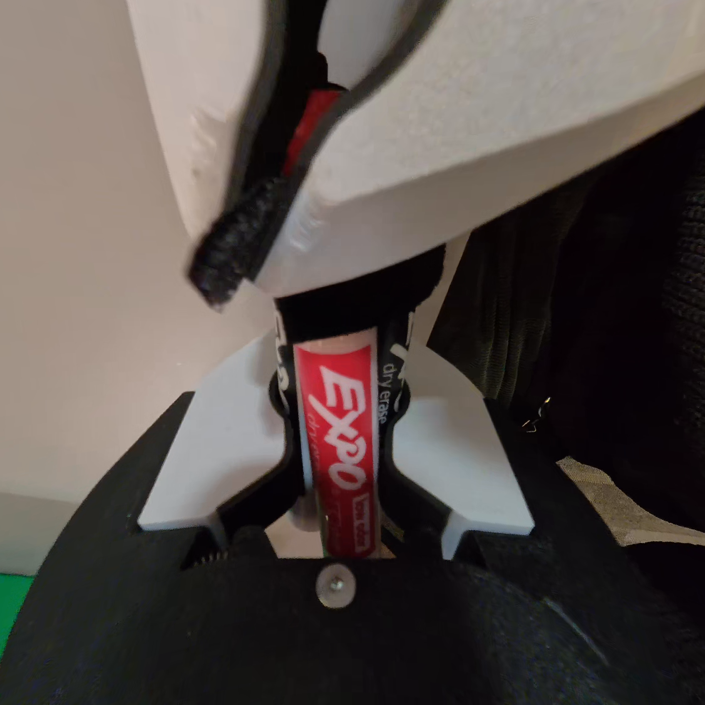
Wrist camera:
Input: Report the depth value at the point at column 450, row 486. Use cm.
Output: 6.9
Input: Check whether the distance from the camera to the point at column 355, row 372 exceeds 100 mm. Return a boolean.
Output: false
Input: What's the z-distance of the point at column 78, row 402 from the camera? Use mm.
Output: 178
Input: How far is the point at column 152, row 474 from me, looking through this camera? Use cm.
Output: 6.9
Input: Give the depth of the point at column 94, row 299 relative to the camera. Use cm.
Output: 15.5
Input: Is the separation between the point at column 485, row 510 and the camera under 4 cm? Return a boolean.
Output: false
